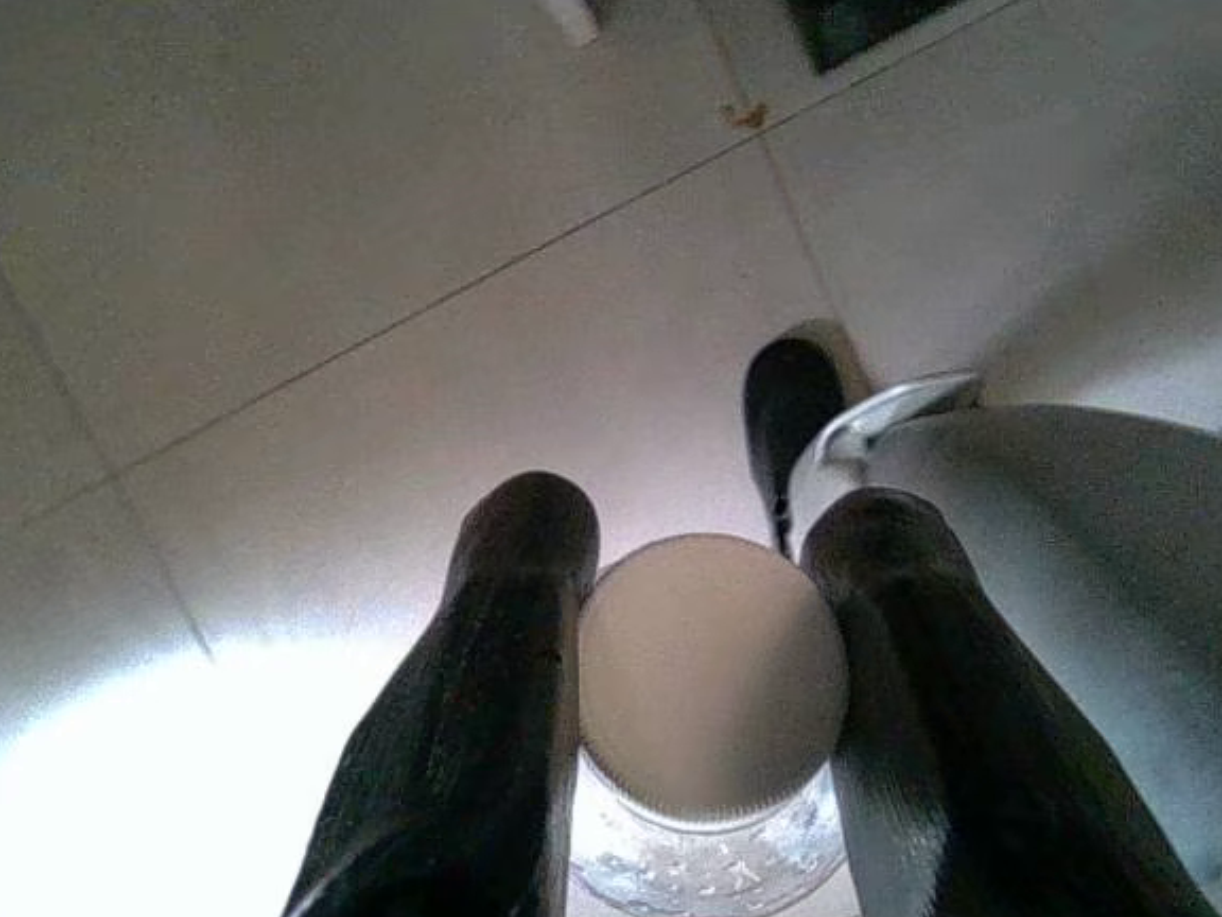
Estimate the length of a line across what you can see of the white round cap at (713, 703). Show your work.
Actual span ~ 2.9 cm
Endpoints: (713, 535), (713, 820)
Apparent span = 820 - 535 = 285 px
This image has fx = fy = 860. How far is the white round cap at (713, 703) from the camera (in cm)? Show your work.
Distance = focal length * actual span / apparent span = 860 * 2.9 / 285 = 8.8 cm
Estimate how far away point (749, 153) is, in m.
0.561
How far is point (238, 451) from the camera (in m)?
0.660
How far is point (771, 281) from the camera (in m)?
0.581
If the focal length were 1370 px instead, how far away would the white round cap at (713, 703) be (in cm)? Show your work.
Distance = focal length * actual span / apparent span = 1370 * 2.9 / 285 = 13.9 cm
